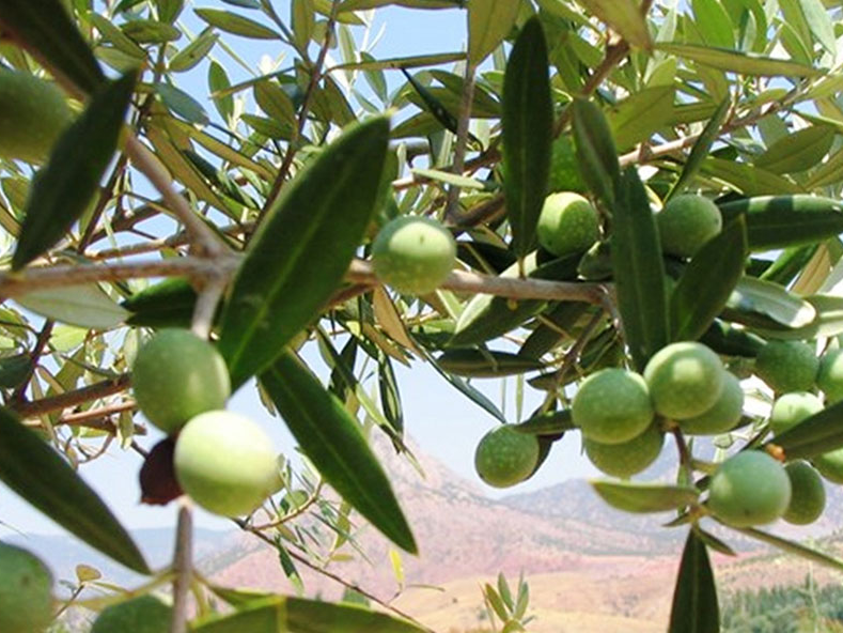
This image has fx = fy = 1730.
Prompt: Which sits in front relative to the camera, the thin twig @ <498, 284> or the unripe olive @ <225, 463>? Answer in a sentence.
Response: Between the thin twig @ <498, 284> and the unripe olive @ <225, 463>, the one more in the foreground is the unripe olive.

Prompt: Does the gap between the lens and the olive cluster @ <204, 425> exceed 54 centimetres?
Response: no

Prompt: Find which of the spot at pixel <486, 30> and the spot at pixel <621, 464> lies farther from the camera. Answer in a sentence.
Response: Of the spot at pixel <486, 30> and the spot at pixel <621, 464>, the one farther from the camera is the spot at pixel <486, 30>.

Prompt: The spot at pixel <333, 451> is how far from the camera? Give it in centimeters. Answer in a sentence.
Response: Along the camera's viewing axis, the spot at pixel <333, 451> is 34.1 centimetres out.

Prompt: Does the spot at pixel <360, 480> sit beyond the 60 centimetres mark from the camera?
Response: no

